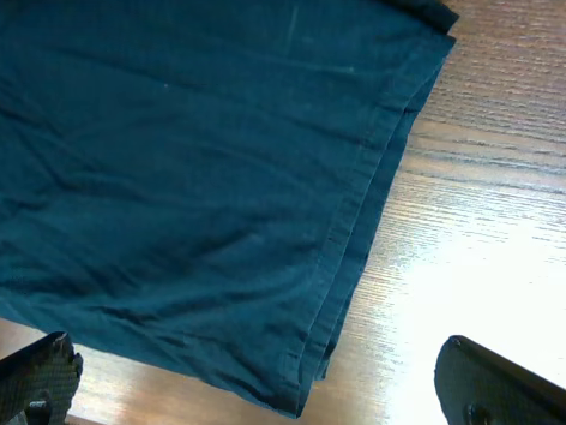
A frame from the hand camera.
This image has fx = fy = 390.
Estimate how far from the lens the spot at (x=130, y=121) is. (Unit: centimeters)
22.7 cm
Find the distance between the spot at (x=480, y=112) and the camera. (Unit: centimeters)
19.7 cm
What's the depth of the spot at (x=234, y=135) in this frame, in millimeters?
221 mm
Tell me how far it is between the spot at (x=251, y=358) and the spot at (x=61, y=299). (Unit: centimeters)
15.3 cm
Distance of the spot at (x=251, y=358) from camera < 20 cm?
No
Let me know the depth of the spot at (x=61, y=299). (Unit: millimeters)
289 mm
